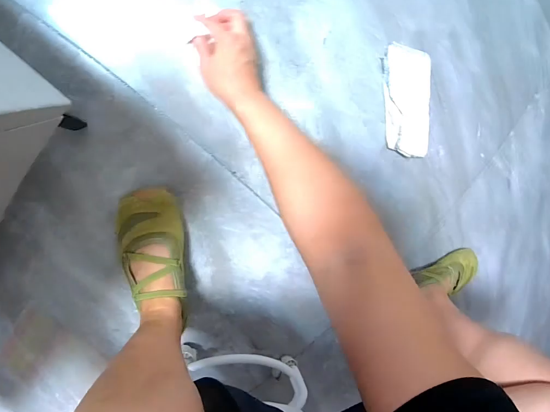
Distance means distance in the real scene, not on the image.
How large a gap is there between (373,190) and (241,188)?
213 millimetres

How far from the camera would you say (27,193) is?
40.3cm

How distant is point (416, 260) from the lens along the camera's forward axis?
1.954ft

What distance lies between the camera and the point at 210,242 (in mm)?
490

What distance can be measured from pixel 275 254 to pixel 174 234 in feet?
0.528

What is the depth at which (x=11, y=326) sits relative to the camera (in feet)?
1.537

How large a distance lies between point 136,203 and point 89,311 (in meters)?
0.241

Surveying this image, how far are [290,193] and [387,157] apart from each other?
0.261m

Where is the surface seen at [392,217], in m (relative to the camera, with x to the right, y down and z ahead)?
(0.203, 0.016, 0.550)

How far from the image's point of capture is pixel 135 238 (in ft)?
1.396

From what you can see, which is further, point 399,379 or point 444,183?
point 444,183

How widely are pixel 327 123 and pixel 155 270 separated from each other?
0.321 m

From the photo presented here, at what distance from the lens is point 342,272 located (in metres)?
0.274

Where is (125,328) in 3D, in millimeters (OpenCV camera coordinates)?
(-256, 212, 508)

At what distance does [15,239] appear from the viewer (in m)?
0.423

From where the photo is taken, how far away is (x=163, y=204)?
1.380 feet

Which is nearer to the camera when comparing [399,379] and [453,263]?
[399,379]

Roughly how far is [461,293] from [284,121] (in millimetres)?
609

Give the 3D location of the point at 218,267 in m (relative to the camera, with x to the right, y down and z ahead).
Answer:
(-0.088, 0.096, 0.509)

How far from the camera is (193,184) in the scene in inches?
18.18
